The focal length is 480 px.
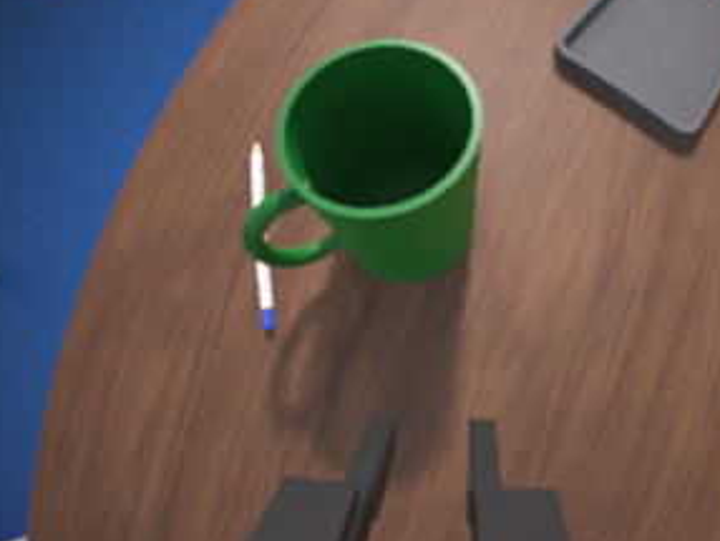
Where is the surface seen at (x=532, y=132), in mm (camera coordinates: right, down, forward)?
(101, -86, 268)

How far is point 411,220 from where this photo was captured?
164mm

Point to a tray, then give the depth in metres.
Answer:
(660, 39), 0.263 metres

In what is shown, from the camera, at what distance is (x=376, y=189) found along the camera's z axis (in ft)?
0.902

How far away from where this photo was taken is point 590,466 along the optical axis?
22.0 centimetres

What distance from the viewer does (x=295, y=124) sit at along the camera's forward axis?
0.182m

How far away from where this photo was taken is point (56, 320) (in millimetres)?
1059

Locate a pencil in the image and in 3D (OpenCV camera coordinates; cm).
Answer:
(263,273), at (-5.6, 0.1, 27.6)

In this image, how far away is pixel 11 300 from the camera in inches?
43.95

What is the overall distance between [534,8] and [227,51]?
8.81 inches

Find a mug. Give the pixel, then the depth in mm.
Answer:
(378, 157), 263 mm

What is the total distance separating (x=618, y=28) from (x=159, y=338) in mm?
368

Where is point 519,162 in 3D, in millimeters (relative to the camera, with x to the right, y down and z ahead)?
(92, -65, 265)

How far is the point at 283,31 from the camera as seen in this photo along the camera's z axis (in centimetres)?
32.4

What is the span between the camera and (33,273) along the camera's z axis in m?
1.111
